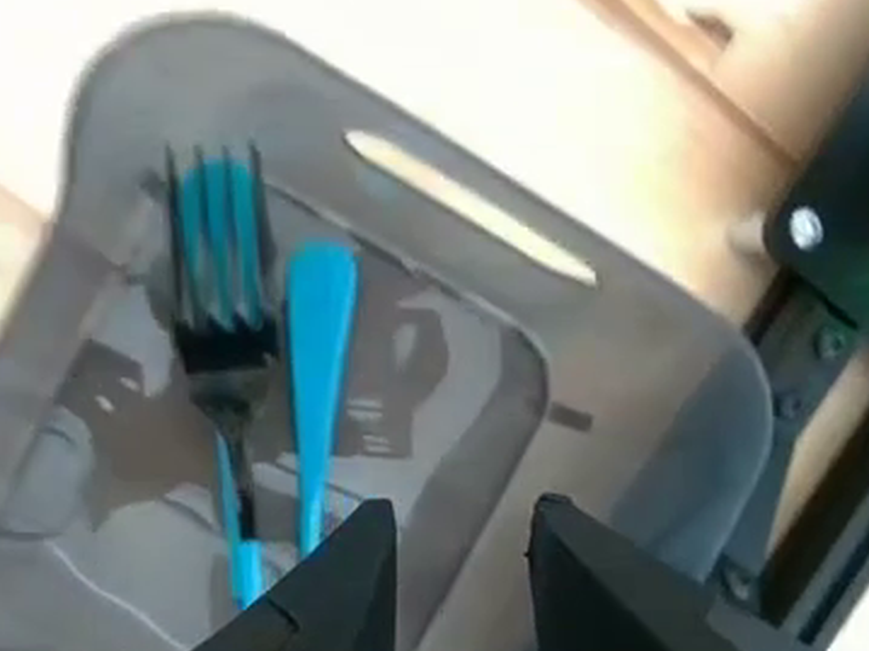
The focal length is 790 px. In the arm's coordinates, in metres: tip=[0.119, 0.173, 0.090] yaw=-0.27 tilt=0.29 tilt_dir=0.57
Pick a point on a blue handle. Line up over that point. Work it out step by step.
Blue handle: at (323, 264)
Spot straight below the gripper: (356, 403)
Offset right in the picture: about -0.009 m
Offset up in the picture: about 0.038 m
Picture right, in the arm's axes = (cos(yaw), sin(yaw)) = (cos(-0.27), sin(-0.27)) = (0.964, -0.267)
Picture up, in the arm's axes = (-sin(yaw), cos(yaw)) = (0.267, 0.964)
Move = offset right * picture right + offset up * picture up = -0.009 * (0.964, -0.267) + 0.038 * (0.267, 0.964) = (0.001, 0.039) m
Goal = tip + move = (0.119, 0.173) + (0.001, 0.039) = (0.120, 0.212) m
Length of the move = sqrt(0.001^2 + 0.039^2) = 0.039 m
Lined up to begin with (within 0.02 m)? 0.039 >= 0.02, so no
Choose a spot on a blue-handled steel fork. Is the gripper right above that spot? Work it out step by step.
Blue-handled steel fork: at (221, 243)
Spot straight below the gripper: (356, 403)
Offset right in the picture: about -0.035 m
Offset up in the picture: about 0.042 m
Picture right, in the arm's axes = (cos(yaw), sin(yaw)) = (cos(-0.27), sin(-0.27)) = (0.964, -0.267)
Picture up, in the arm's axes = (-sin(yaw), cos(yaw)) = (0.267, 0.964)
Move = offset right * picture right + offset up * picture up = -0.035 * (0.964, -0.267) + 0.042 * (0.267, 0.964) = (-0.023, 0.050) m
Goal = tip + move = (0.119, 0.173) + (-0.023, 0.050) = (0.096, 0.223) m
Length of the move = sqrt((-0.023)^2 + 0.050^2) = 0.055 m
Lined up (within 0.02 m)? 0.055 >= 0.02, so no
